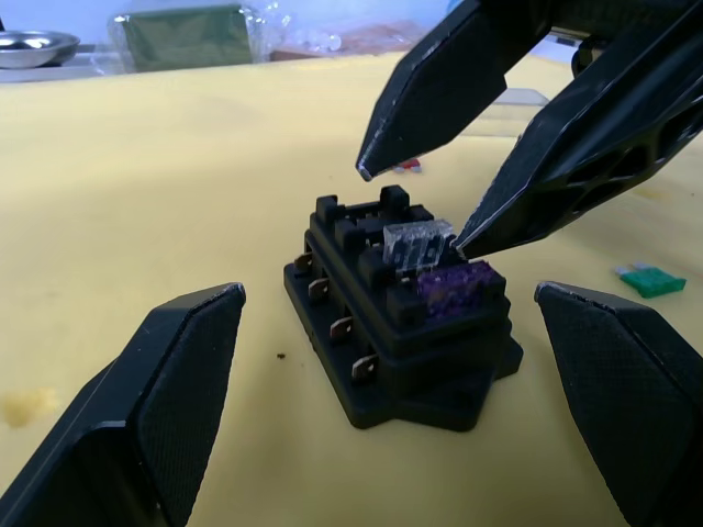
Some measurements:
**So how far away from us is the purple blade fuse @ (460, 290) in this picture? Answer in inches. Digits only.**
4.2

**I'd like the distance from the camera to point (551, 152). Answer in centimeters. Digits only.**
8.0

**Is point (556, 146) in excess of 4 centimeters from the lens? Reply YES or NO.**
YES

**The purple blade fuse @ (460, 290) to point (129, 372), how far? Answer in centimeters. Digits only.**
7.5

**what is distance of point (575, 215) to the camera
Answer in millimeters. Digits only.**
94

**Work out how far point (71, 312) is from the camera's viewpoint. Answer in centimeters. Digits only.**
14.4

